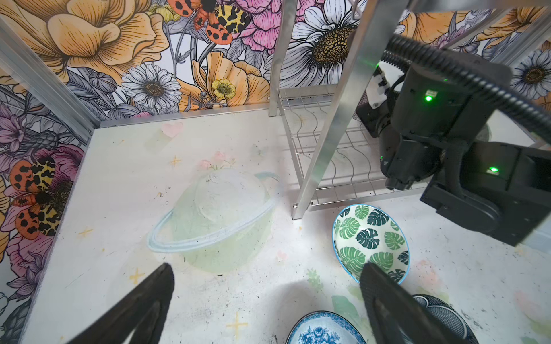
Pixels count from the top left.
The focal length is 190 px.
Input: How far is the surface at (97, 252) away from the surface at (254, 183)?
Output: They're about 30.5cm apart.
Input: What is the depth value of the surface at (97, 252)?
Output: Roughly 34.6cm from the viewpoint.
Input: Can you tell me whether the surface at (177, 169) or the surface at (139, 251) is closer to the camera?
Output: the surface at (139, 251)
